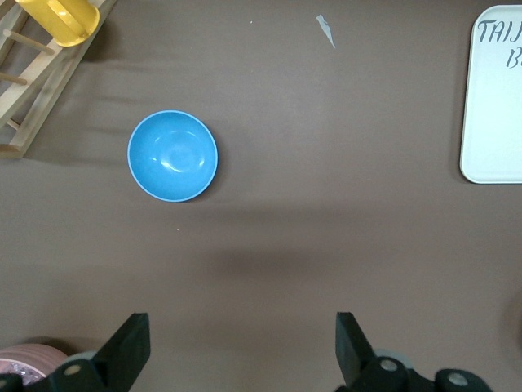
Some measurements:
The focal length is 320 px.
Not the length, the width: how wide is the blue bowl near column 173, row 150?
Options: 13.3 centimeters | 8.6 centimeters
13.3 centimeters

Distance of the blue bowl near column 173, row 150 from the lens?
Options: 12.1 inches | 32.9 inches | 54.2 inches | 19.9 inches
19.9 inches

